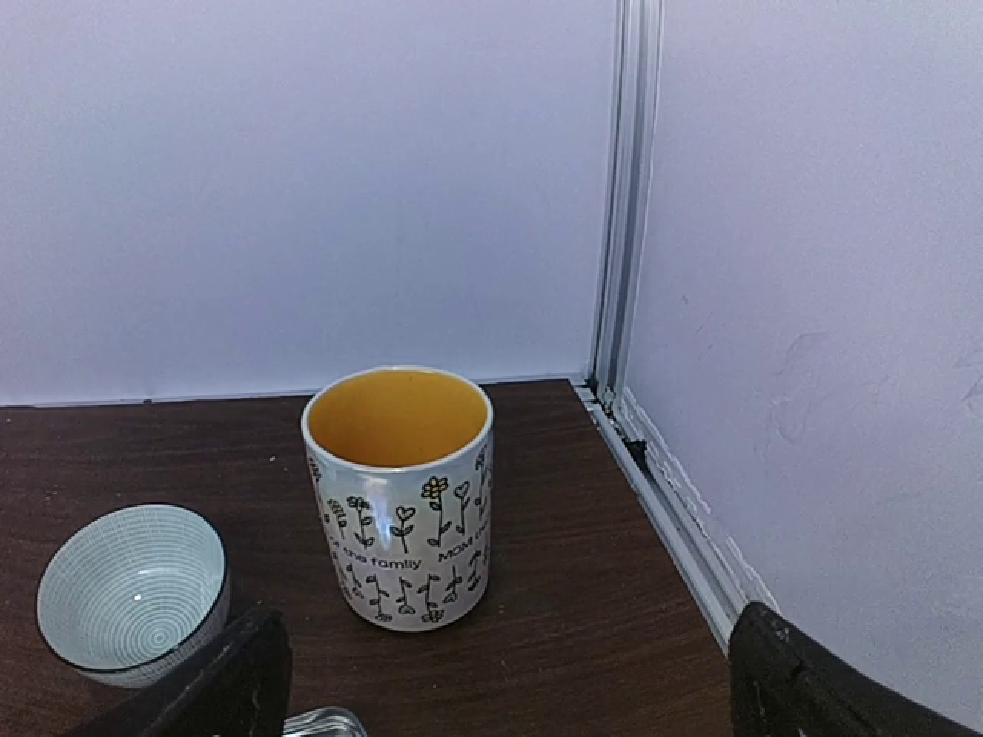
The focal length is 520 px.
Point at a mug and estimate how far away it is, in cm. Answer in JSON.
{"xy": [397, 438], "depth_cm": 27.4}
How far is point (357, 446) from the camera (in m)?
0.26
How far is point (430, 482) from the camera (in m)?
0.20
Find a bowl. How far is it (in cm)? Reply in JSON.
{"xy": [134, 590], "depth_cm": 22.6}
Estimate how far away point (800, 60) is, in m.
0.23
